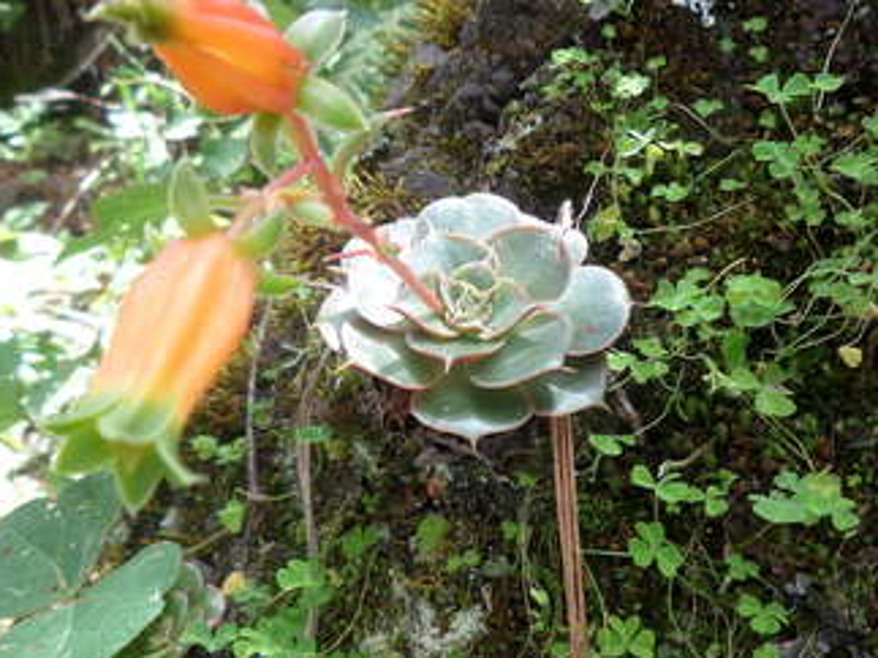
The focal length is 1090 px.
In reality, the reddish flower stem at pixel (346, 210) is 0.4 centimetres wide.
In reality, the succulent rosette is 6.6 centimetres wide.
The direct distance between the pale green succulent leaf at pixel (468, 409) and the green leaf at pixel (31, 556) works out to 12.1 centimetres.
